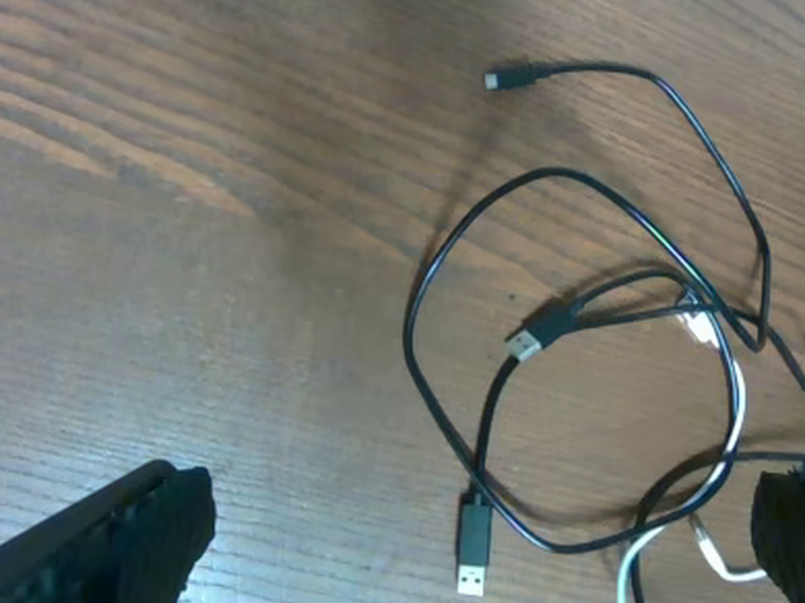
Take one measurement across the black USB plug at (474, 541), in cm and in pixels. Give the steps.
Real size ≈ 4.5 cm
Opposite edges: (471, 593), (477, 494)
Size in the image = √((477 − 471)² + (593 − 494)²) = 99 px
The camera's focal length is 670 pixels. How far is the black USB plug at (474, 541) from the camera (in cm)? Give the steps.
Distance = focal length × real size ÷ size in the image = 670 × 4.5 ÷ 99 = 30.5 cm
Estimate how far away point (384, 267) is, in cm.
31.6
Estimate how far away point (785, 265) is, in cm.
39.0
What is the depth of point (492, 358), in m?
0.328
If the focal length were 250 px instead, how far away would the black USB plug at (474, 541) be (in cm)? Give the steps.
Distance = focal length × real size ÷ size in the image = 250 × 4.5 ÷ 99 = 11.4 cm
